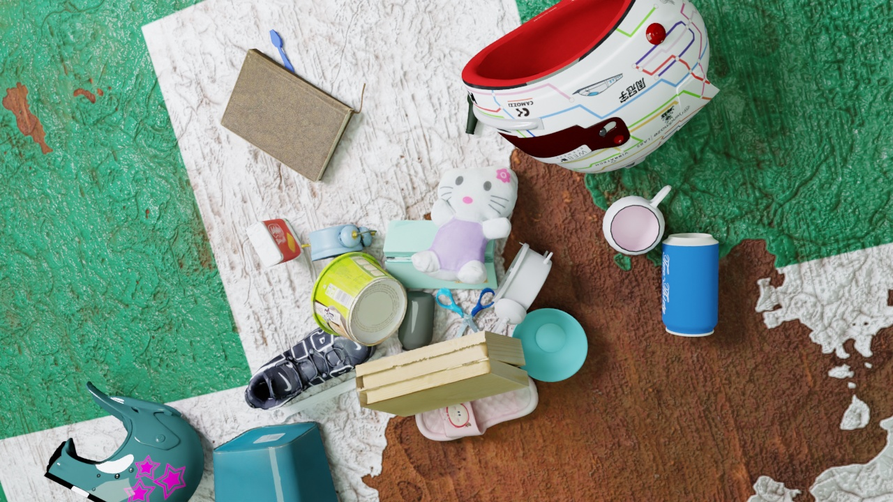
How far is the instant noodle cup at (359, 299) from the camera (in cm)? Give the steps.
Opposite edges: (310, 300), (407, 300)
True span across the view ≈ 15.7 cm
Span in pixels = 407 - 310 = 97 px
Focal length ≈ 640 px
Depth = focal length × true span / span in pixels = 640 × 15.7 / 97 = 103.6 cm
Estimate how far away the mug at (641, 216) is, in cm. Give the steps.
Opposite edges: (608, 243), (671, 187)
True span across the view ≈ 12.8 cm
Span in pixels = √((671 - 608)² + (243 - 187)²) = 84 px
Depth = focal length × true span / span in pixels = 640 × 12.8 / 84 = 97.5 cm
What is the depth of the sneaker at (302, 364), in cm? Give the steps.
Opposite edges: (252, 407), (374, 346)
True span across the view ≈ 23.6 cm
Span in pixels = √((374 - 252)² + (407 - 346)²) = 136 px
Depth = focal length × true span / span in pixels = 640 × 23.6 / 136 = 111.1 cm
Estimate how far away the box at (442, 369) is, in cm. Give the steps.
Opposite edges: (358, 395), (524, 354)
True span across the view ≈ 27.3 cm
Span in pixels = √((524 - 358)² + (395 - 354)²) = 171 px
Depth = focal length × true span / span in pixels = 640 × 27.3 / 171 = 102.2 cm
